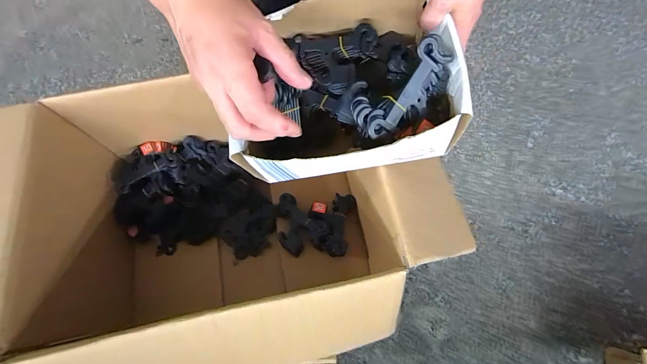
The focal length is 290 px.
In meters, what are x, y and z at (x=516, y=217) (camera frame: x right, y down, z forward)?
(0.516, 0.093, 0.784)

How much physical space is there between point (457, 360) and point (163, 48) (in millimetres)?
1269

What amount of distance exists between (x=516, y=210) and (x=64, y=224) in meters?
0.95

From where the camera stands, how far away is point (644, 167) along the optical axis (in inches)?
33.53

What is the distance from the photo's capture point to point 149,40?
3.360ft

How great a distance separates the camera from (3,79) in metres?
1.03

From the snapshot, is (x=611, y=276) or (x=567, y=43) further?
(x=567, y=43)

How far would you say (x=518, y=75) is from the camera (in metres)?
0.90

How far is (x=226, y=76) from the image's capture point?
0.19 metres

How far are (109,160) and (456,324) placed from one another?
813 mm

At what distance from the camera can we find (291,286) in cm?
49.9

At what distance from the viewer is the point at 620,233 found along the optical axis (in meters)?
0.78

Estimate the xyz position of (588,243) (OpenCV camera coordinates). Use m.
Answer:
(0.697, 0.160, 0.772)

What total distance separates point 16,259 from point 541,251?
3.280 feet

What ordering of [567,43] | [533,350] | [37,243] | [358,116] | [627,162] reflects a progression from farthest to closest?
[567,43], [627,162], [533,350], [37,243], [358,116]

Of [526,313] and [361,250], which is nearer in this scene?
[361,250]

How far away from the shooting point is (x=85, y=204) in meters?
0.45

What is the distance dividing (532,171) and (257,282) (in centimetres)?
81.1

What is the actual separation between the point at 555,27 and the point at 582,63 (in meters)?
0.16

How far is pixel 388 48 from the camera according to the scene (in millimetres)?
383

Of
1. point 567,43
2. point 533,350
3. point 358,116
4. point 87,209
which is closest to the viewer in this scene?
point 358,116

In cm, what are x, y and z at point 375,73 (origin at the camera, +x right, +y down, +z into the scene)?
(6.4, -13.2, 35.8)
